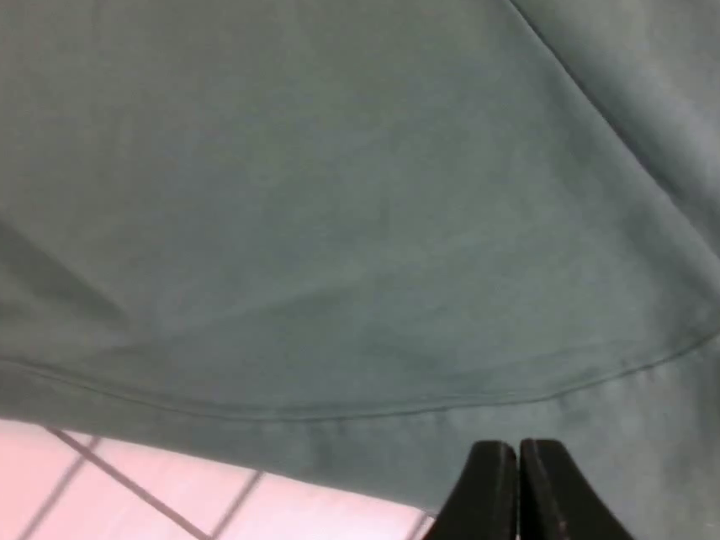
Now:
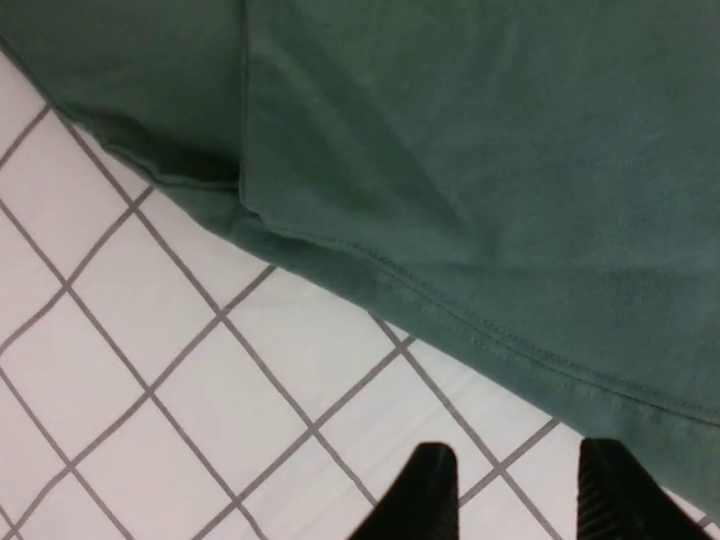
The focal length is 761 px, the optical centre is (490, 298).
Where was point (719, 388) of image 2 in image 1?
[395, 384]
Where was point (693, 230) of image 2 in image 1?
[332, 249]
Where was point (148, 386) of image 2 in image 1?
out of view
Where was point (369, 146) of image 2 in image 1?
[7, 258]
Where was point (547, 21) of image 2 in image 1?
[155, 104]
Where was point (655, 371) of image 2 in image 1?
[334, 388]
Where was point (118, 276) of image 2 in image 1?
out of view
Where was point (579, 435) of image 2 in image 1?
[286, 478]
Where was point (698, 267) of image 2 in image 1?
[346, 280]
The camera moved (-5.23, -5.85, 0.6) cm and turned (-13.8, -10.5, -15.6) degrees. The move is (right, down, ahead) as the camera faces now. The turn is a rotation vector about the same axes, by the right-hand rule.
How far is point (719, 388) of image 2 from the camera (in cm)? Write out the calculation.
In image 1: (395, 384)
Lens distortion: small
With the camera's turn undone = (395, 384) rotated by (13.8, 10.5, 15.6) degrees = (539, 192)
Parallax in y = 192 − 388 = -196 px
Pixels from centre = 192 − 298 = -106 px
Depth = (focal length × move down − pixels from centre × move ahead) / parallax = (761 × (-5.85) − (-106) × 0.6) / (-196) = (-4451.85 − (-63.6)) / (-196) = -4388.25 / (-196) = 22.4 cm
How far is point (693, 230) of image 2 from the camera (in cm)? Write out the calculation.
In image 1: (332, 249)
Lens distortion: small
With the camera's turn undone = (332, 249) rotated by (13.8, 10.5, 15.6) degrees = (513, 39)
Parallax in y = 39 − 230 = -191 px
Pixels from centre = 39 − 298 = -259 px
Depth = (focal length × move down − pixels from centre × move ahead) / parallax = (761 × (-5.85) − (-259) × 0.6) / (-191) = (-4451.85 − (-155.4)) / (-191) = -4296.45 / (-191) = 22.5 cm
